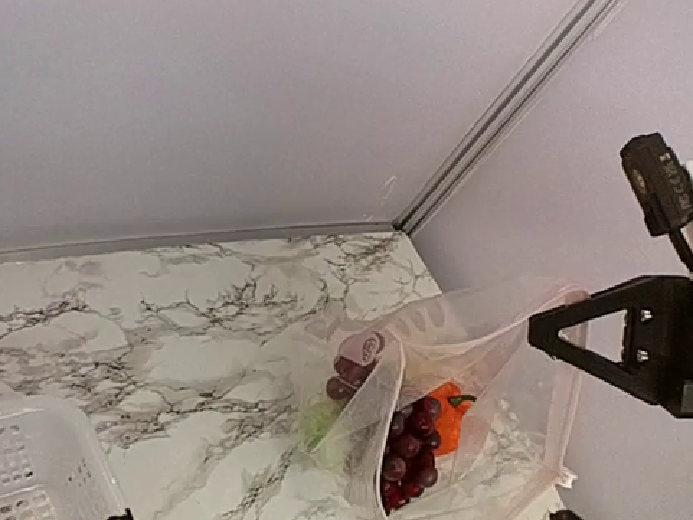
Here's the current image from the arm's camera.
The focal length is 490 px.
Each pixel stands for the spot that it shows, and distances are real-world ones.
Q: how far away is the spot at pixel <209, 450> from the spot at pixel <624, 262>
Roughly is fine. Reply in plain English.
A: The 3D distance between the spot at pixel <624, 262> and the spot at pixel <209, 450> comes to 56 centimeters.
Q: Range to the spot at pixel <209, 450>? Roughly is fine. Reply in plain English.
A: Measured from the camera, the spot at pixel <209, 450> is 43 centimeters away.
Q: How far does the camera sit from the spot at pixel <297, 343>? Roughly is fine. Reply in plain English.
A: The spot at pixel <297, 343> sits 56 centimeters from the camera.
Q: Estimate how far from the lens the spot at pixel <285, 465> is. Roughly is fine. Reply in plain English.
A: In this image, the depth of the spot at pixel <285, 465> is roughly 45 centimeters.
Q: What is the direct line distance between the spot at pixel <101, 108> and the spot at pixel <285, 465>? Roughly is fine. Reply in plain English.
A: The straight-line distance between the spot at pixel <101, 108> and the spot at pixel <285, 465> is 39 centimeters.
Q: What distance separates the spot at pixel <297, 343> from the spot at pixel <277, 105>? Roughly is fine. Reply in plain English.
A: Taking depth into account, the spot at pixel <297, 343> and the spot at pixel <277, 105> are 27 centimeters apart.
